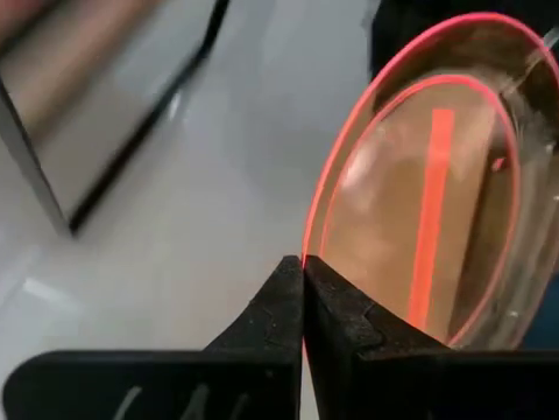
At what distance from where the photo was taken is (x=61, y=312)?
0.229 m

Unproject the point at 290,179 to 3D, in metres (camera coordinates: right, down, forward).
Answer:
(0.009, -0.026, 0.324)

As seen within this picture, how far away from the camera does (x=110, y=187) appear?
0.261 m

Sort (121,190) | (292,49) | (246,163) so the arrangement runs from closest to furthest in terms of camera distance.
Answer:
(121,190) < (246,163) < (292,49)

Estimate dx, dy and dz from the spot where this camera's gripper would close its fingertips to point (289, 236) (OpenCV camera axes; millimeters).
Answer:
(1, 1, 200)

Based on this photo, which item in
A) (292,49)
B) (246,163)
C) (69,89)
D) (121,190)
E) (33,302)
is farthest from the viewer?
(292,49)

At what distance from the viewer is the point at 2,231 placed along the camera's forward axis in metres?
0.227

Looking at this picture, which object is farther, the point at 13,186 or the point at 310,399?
the point at 310,399

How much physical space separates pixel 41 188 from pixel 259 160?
0.175 meters

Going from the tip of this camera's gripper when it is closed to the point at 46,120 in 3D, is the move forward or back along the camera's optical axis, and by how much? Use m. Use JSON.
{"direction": "forward", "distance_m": 0.023}

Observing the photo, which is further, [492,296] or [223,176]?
[223,176]

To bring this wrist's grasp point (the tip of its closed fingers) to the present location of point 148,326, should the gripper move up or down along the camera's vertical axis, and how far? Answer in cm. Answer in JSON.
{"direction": "down", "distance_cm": 5.7}

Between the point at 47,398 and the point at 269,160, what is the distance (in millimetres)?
293

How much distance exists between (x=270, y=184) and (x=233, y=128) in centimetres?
5.6

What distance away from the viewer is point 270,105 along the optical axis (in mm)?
335

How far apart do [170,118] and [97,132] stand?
55 millimetres

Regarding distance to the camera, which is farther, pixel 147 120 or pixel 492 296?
pixel 147 120

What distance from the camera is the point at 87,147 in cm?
26.2

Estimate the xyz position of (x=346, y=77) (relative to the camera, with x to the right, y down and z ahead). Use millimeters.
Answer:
(67, -133, 382)

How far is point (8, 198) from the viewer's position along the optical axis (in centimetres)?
23.3

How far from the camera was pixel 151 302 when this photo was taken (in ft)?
0.830

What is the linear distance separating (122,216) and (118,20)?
14.7 centimetres

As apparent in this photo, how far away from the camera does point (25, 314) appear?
0.221m

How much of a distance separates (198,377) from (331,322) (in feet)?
0.131

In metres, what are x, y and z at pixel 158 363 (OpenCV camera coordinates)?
(-0.011, 0.014, 0.034)

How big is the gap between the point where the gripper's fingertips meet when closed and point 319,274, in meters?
0.020

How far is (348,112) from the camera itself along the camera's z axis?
371mm
